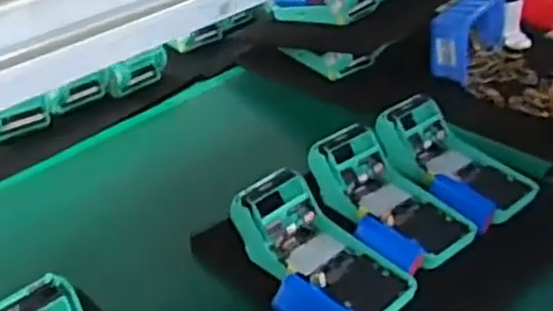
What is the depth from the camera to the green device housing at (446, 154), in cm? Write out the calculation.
Edges: (385, 110), (514, 215)
Physical span parallel to the image plane ≈ 17.8 cm
Apparent span = √((514 − 385)² + (215 − 110)²) = 166 px
Focal length ≈ 710 px
Distance = focal length × physical span ÷ apparent span = 710 × 17.8 ÷ 166 = 76.1 cm
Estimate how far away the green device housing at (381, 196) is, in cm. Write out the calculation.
Edges: (319, 139), (449, 259)
Physical span parallel to the image plane ≈ 17.5 cm
Apparent span = √((449 − 319)² + (259 − 139)²) = 177 px
Distance = focal length × physical span ÷ apparent span = 710 × 17.5 ÷ 177 = 70.2 cm
